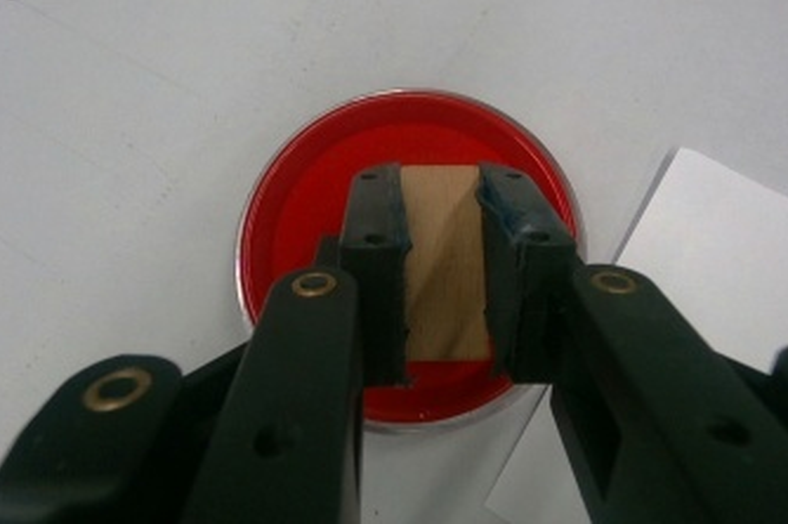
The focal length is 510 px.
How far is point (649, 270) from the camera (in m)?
0.12
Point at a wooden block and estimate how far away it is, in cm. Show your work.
Location: (444, 267)
Opposite edges: (443, 165), (448, 361)
Size in pixels = √((448 − 443)² + (361 − 165)²) = 196 px
True size ≈ 3.5 cm
Distance = focal length × true size ÷ size in pixels = 510 × 3.5 ÷ 196 = 9.1 cm
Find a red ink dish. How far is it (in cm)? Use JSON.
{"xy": [296, 211], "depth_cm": 11.9}
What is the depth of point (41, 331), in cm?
13.1
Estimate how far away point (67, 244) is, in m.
0.14
